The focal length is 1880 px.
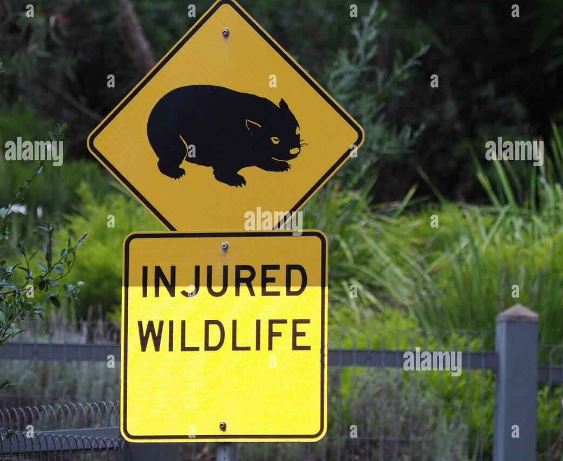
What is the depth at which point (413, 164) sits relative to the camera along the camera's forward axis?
28.0 meters

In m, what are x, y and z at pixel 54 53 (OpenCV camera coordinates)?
(-3.62, -2.82, 29.89)

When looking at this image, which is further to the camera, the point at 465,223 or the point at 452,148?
the point at 452,148

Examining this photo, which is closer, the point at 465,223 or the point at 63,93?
the point at 465,223

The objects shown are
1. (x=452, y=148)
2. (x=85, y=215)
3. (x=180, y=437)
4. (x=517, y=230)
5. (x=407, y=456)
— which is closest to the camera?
(x=180, y=437)

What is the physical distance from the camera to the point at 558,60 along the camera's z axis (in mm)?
27009

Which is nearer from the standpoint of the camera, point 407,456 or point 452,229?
point 407,456

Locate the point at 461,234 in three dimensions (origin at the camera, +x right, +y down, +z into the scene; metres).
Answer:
(1.60, 0.04, 16.69)

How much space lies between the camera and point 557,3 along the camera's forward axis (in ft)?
89.1

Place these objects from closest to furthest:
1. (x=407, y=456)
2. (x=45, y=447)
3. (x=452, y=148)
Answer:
(x=45, y=447) → (x=407, y=456) → (x=452, y=148)

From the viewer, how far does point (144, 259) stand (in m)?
5.95

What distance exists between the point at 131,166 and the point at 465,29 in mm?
23973

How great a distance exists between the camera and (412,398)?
39.4 feet

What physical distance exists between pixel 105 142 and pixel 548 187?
38.0 feet

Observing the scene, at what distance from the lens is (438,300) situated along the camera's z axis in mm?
14173

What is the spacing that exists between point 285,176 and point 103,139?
0.61 meters

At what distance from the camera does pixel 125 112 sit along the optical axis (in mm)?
6181

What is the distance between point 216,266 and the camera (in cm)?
587

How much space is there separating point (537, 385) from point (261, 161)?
5731mm

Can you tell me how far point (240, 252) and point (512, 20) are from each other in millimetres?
23958

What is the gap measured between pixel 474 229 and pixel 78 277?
363 centimetres

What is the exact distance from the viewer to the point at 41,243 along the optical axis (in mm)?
19692

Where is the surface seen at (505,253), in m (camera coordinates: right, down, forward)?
(1.71, 0.17, 14.34)
